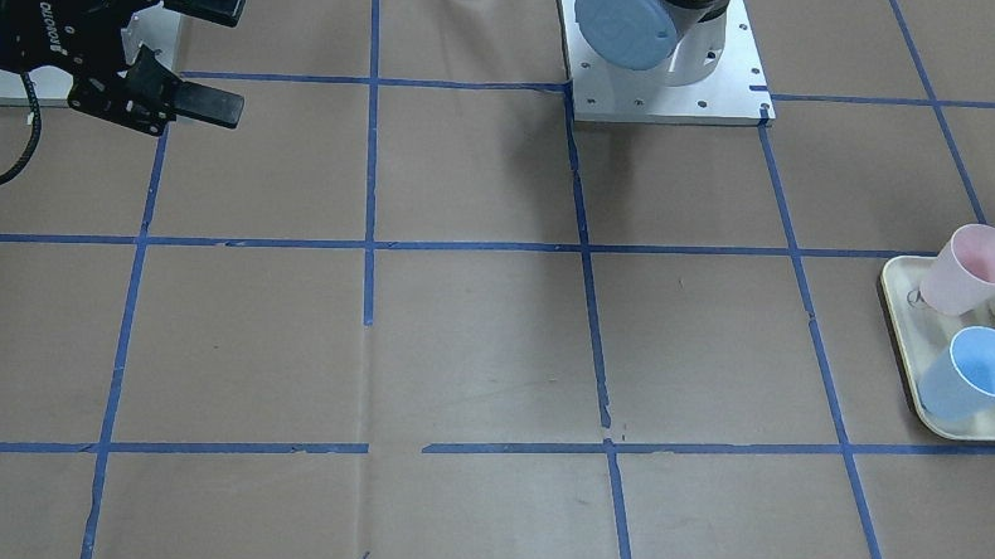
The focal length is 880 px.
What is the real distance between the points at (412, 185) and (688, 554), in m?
0.494
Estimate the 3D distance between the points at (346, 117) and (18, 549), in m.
0.585
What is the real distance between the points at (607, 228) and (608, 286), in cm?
7.8
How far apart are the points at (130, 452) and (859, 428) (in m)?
0.722
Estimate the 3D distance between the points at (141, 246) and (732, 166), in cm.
68.8
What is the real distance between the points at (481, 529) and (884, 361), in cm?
46.7
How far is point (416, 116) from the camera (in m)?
1.070
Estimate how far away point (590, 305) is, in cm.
94.5
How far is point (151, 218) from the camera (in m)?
0.976
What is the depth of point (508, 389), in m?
0.891
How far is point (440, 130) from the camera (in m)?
1.053
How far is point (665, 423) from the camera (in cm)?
87.9
